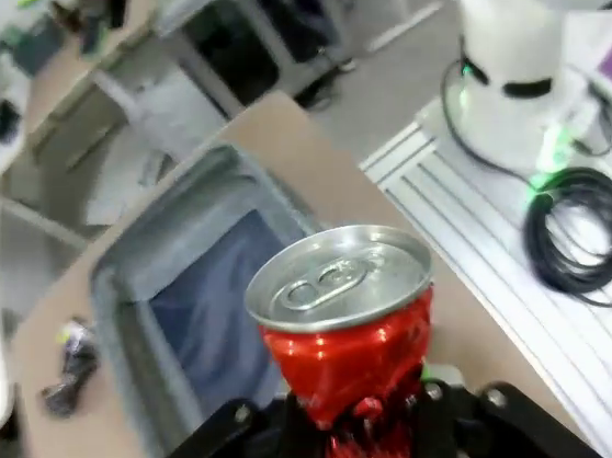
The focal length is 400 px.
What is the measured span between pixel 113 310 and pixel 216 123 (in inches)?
52.28

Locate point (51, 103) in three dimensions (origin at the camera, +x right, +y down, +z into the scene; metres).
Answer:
(-0.868, -0.439, 1.116)

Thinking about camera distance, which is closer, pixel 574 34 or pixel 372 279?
pixel 372 279

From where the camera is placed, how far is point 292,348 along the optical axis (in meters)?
0.090

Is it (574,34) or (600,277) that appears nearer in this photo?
(600,277)

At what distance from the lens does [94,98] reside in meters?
2.486

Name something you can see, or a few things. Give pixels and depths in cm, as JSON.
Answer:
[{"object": "Can basket", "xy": [127, 346], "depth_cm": 35.2}, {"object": "red can", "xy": [344, 328], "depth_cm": 8.6}]

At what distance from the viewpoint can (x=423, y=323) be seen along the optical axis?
0.096 m

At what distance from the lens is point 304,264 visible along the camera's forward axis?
0.372 feet

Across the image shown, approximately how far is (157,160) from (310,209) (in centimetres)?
155.8

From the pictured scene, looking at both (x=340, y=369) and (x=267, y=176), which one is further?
(x=267, y=176)

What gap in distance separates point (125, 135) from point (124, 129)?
2.01 inches

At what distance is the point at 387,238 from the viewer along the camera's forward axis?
0.379 ft

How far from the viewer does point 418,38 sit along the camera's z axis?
5.052 feet

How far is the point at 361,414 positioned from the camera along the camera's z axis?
90mm

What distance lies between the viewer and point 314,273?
0.356ft

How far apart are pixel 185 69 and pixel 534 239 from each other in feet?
4.393

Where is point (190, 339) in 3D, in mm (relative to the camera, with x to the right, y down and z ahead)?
(-118, 112, 384)
